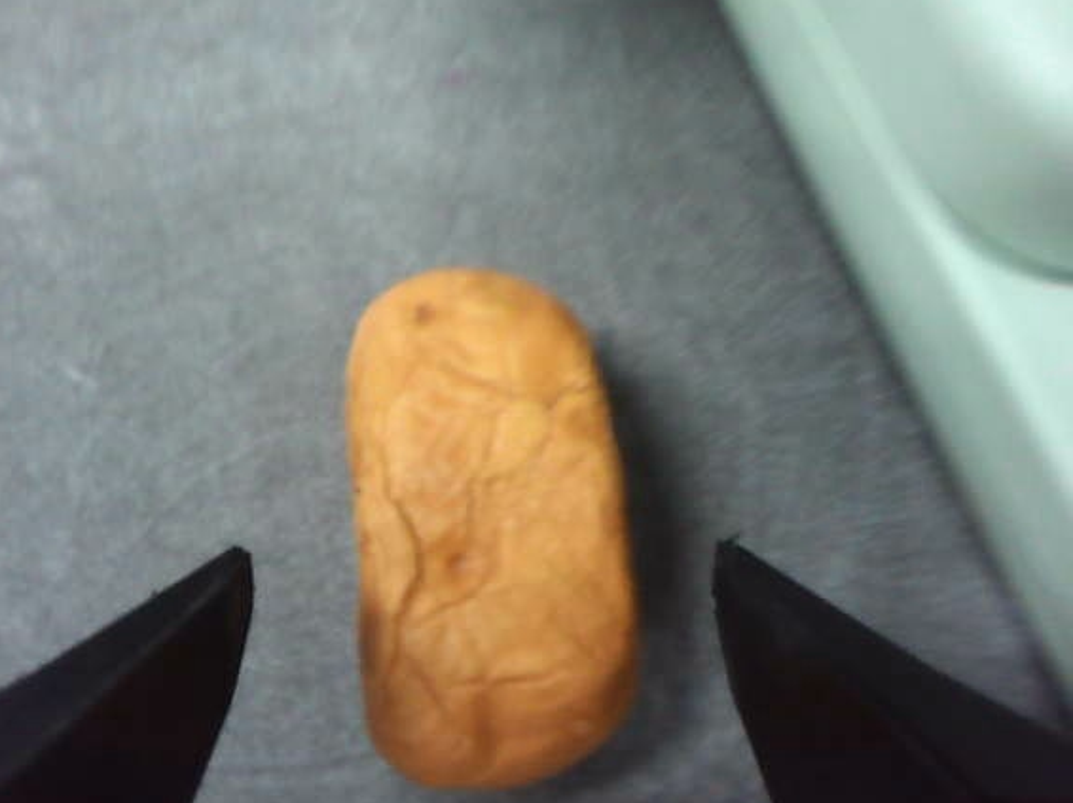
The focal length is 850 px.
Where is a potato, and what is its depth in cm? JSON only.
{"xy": [497, 593], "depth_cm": 13.2}
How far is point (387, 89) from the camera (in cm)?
22.4
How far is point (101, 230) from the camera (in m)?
0.212
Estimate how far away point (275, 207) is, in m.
0.212
